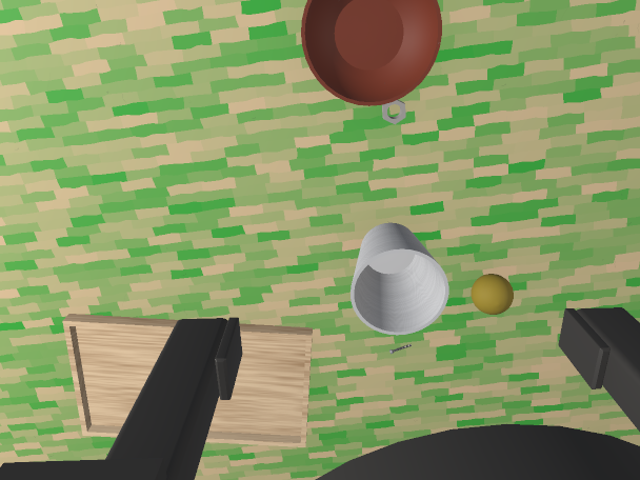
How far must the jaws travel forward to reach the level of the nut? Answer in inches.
About 13.0 in
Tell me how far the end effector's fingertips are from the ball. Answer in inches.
About 14.6 in
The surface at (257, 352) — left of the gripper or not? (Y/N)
Y
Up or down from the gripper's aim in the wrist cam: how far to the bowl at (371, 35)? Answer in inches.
Up: 2.5 in
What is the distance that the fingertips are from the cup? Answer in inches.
About 14.3 in
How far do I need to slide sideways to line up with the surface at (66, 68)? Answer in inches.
Left: 9.4 in
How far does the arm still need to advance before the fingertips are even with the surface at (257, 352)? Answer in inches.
About 13.6 in
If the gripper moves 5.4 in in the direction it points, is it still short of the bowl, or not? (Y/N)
Y
